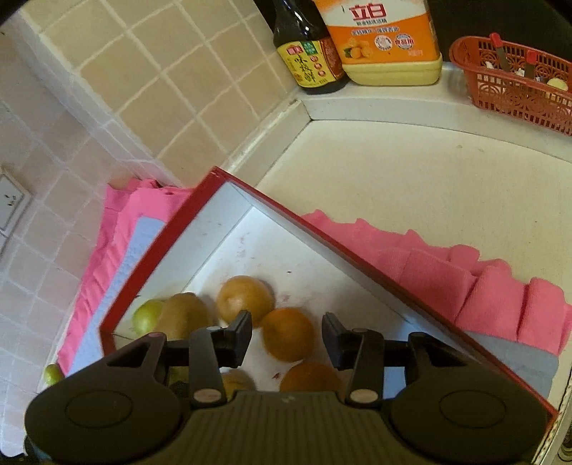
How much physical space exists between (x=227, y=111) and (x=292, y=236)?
0.676 feet

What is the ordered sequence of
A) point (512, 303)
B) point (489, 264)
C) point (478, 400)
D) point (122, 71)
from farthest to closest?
point (122, 71) > point (489, 264) > point (512, 303) > point (478, 400)

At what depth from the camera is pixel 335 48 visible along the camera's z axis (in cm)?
29.1

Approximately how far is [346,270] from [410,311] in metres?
0.059

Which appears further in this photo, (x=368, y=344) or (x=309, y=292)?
(x=309, y=292)

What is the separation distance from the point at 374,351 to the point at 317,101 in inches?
15.50

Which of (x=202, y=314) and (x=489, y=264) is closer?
(x=489, y=264)

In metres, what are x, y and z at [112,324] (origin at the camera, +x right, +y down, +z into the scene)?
(-0.189, 0.077, 0.233)

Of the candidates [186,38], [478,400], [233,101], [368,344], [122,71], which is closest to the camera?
[478,400]

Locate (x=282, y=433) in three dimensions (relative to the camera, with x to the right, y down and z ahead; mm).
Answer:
(-1, 36, 44)

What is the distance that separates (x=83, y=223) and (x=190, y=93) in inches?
11.49

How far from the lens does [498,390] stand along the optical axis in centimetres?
4.7

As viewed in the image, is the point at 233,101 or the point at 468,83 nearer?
the point at 468,83

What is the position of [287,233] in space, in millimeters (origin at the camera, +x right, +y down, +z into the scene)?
(-1, -17, 238)

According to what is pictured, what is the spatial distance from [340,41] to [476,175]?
0.795ft

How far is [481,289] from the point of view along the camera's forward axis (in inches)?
5.57

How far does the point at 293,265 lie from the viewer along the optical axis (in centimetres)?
22.1

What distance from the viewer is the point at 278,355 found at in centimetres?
16.2

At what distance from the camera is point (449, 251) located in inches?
7.50

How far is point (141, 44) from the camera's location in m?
0.190

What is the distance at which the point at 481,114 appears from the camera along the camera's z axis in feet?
0.745

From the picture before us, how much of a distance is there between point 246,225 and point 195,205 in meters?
0.057

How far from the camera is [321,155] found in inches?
13.92
